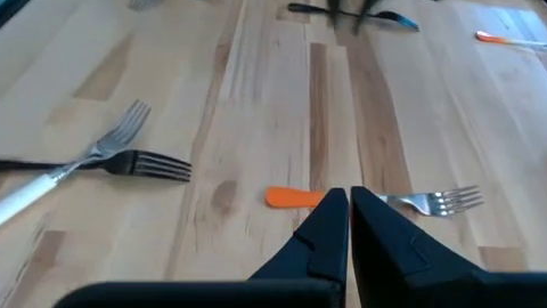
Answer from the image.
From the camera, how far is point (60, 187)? 29 centimeters
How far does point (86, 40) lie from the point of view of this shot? 40 centimeters
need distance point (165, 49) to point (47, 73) 11 centimeters
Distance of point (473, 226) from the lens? 29 centimeters
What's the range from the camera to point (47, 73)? 36 centimeters
